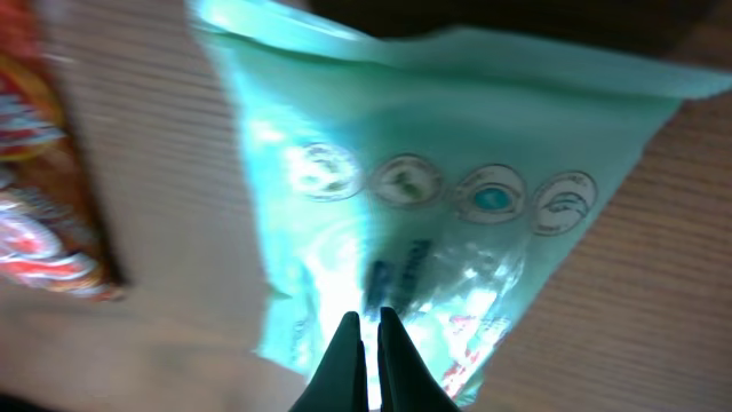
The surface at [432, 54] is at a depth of seventy-three millimetres.
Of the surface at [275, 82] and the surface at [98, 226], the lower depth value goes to the surface at [275, 82].
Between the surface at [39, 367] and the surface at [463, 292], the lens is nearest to the surface at [463, 292].
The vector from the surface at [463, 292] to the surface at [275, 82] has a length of sixty-six millimetres.
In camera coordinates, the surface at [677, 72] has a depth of seventy-five millimetres.
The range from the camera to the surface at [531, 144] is seventy-six millimetres.
